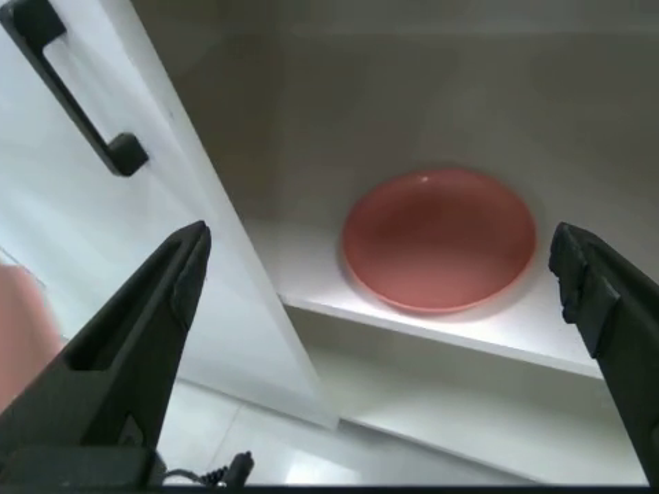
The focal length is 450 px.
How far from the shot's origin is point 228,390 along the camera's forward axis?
0.697 meters

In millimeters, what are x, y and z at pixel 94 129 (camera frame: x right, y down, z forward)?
(-124, -62, 241)

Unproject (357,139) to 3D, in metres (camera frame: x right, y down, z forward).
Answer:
(0.031, -0.120, 0.498)

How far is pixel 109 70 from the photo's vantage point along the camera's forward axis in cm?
22.4

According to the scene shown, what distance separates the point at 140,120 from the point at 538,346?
299mm

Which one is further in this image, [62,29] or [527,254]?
[527,254]

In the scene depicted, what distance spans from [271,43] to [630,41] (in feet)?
1.545

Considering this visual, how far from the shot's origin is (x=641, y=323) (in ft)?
0.272

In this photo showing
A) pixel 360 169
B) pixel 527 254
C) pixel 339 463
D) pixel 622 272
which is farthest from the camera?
pixel 339 463

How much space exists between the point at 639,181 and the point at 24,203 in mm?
528

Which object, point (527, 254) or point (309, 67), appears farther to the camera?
point (309, 67)

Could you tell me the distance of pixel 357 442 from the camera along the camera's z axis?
0.685 meters

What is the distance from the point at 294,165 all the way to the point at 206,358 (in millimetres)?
282

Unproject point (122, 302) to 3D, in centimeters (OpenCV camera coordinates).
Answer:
(-4.2, 1.1, 9.2)

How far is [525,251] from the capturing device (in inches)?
13.48

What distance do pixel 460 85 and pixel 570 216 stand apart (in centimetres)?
22.0

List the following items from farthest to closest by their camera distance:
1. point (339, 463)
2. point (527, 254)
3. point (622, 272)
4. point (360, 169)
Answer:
point (339, 463), point (360, 169), point (527, 254), point (622, 272)

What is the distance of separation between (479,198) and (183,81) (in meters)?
0.497

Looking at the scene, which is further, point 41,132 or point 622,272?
point 41,132

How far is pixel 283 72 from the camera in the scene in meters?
0.622

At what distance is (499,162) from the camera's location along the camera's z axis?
1.407 ft

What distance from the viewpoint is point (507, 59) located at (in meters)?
0.519

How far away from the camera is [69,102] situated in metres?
0.227
